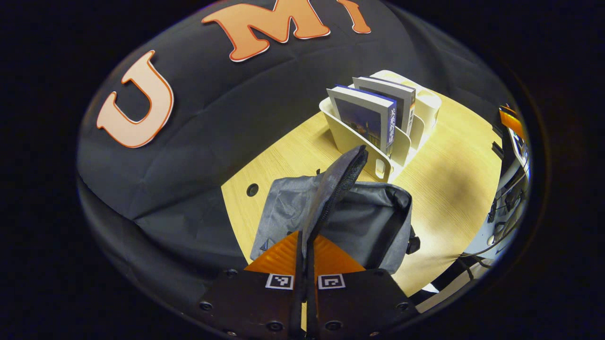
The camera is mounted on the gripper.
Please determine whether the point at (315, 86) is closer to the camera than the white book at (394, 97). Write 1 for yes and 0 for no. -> 0
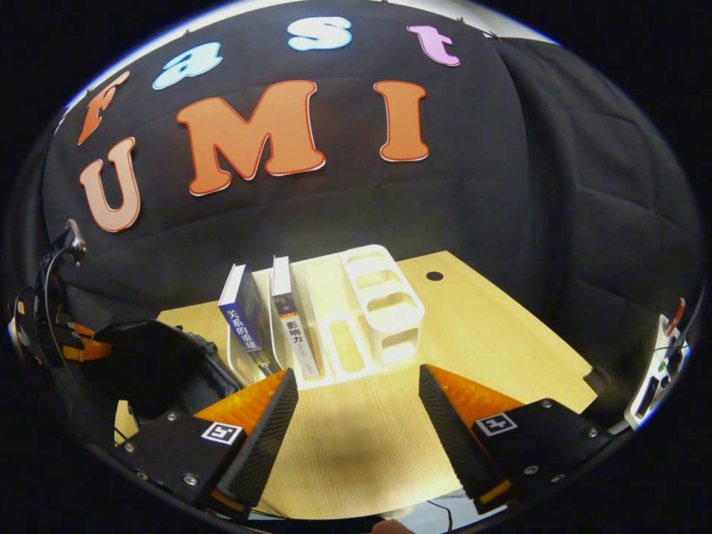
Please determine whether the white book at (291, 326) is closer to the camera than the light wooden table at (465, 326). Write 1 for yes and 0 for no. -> 1
